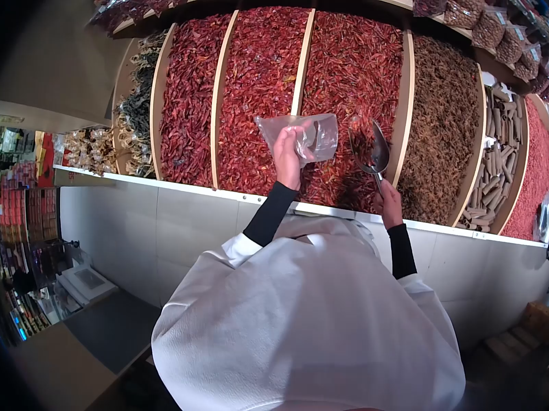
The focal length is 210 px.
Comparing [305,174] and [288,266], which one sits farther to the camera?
[305,174]

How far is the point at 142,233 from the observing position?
1.970 metres

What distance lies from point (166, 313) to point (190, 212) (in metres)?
1.476

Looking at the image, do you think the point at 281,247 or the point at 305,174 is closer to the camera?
the point at 281,247

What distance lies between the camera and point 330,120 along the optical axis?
46.0 cm

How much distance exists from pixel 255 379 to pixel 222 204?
1.382m

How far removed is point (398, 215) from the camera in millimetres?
446

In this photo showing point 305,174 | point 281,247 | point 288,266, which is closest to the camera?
point 288,266

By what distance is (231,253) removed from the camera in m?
0.426

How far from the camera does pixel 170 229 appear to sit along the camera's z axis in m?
1.742

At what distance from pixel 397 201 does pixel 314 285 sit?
1.053ft

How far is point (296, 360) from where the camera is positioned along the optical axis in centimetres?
16.5

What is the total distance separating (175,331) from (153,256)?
6.916ft

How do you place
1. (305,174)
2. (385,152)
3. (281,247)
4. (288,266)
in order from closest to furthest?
(288,266) → (281,247) → (385,152) → (305,174)

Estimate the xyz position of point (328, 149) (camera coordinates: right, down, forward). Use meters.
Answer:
(0.127, -0.133, 0.476)

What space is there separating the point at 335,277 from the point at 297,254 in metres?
0.082

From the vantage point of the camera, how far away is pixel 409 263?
1.390 feet

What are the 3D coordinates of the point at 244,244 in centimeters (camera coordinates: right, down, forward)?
(-6.2, 8.1, 42.9)

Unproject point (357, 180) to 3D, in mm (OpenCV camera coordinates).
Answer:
(258, -78, 618)

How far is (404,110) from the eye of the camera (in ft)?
1.552

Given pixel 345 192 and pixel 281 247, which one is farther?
pixel 345 192

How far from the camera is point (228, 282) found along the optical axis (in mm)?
310

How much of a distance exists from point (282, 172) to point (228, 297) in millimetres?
235
